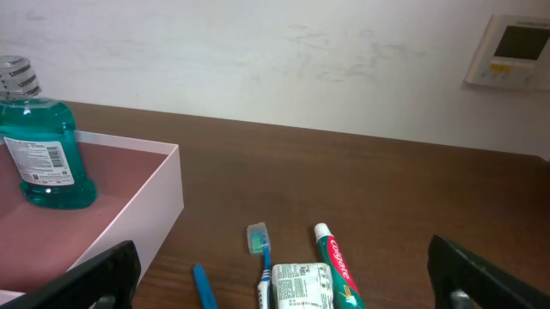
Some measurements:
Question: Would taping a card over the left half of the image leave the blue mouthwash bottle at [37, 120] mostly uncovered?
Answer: no

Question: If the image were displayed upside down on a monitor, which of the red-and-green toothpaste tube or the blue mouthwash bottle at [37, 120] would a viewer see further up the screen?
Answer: the red-and-green toothpaste tube

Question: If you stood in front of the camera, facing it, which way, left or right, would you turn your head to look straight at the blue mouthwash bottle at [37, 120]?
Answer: right

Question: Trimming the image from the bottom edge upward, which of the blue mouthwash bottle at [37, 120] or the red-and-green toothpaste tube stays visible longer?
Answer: the blue mouthwash bottle

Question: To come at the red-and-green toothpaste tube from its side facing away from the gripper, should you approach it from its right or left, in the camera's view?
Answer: right

